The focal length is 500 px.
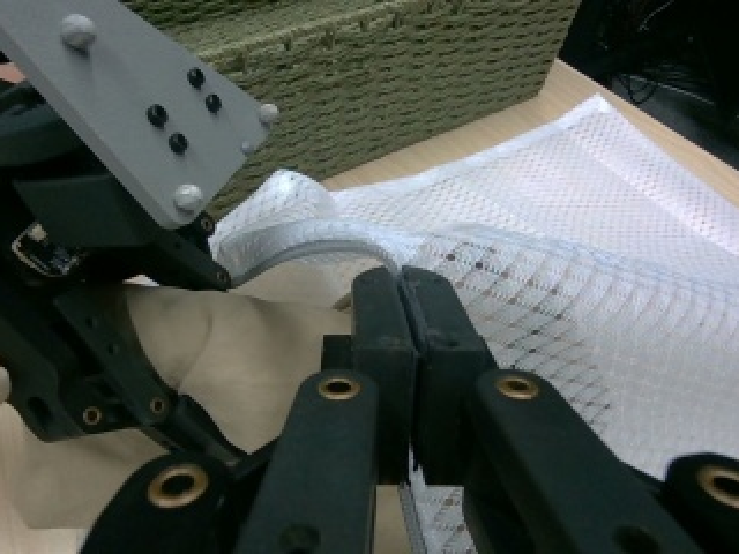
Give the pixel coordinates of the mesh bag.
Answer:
(650,278)

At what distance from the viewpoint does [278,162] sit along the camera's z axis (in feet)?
1.091

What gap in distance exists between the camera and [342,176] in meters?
0.379

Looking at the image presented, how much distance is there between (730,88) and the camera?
63.44 inches

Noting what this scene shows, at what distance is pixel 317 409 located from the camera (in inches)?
2.69

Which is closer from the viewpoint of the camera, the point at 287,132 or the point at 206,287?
the point at 206,287

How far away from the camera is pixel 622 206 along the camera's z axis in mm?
380

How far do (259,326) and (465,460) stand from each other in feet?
0.365

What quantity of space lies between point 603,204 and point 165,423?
1.128ft

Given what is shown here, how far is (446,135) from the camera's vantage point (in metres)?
0.422

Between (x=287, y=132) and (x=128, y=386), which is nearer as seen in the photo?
(x=128, y=386)

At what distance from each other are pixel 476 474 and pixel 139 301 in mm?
133

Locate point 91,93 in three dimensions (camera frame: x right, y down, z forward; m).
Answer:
(-0.055, -0.036, 0.096)

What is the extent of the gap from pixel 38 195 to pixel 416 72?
0.957 ft

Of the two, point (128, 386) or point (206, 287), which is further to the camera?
point (206, 287)

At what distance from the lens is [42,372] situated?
0.424 ft

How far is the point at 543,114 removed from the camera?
1.483 feet

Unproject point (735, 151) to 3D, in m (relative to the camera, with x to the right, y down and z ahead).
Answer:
(1.115, -0.384, 1.558)
